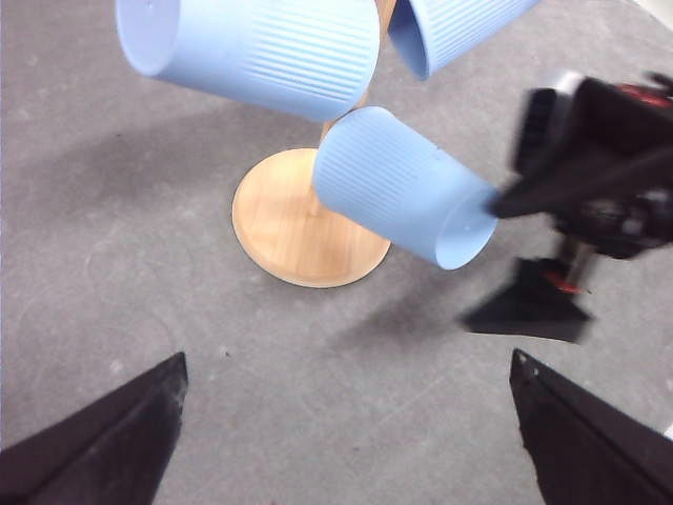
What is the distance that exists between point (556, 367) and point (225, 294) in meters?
0.299

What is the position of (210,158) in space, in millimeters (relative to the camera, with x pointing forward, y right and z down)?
(471, -137, -92)

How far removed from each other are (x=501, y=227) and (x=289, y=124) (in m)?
0.249

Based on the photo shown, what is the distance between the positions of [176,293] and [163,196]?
0.325 feet

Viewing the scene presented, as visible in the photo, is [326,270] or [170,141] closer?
[326,270]

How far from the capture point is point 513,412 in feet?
1.313

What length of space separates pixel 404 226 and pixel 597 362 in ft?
0.895

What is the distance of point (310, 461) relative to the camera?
0.351m

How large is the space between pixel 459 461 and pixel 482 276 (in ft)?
0.565

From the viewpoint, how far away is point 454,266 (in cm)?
29.5

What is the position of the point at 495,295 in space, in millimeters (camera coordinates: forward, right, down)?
(307, 94, 28)

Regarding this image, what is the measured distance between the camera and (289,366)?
15.05 inches

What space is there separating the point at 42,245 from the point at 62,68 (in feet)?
0.692

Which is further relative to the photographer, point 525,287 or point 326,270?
point 326,270

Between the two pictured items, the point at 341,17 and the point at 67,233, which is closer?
the point at 341,17

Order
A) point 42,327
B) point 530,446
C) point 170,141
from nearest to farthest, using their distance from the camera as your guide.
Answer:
point 530,446 < point 42,327 < point 170,141

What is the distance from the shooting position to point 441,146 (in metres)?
0.541

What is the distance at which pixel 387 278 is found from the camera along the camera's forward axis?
44.2cm

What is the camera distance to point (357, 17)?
0.811 feet

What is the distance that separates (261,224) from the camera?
1.409 ft

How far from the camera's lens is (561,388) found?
0.105 metres

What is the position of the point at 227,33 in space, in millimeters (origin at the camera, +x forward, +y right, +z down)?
(207, -53, -94)

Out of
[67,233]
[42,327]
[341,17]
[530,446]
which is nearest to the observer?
[530,446]
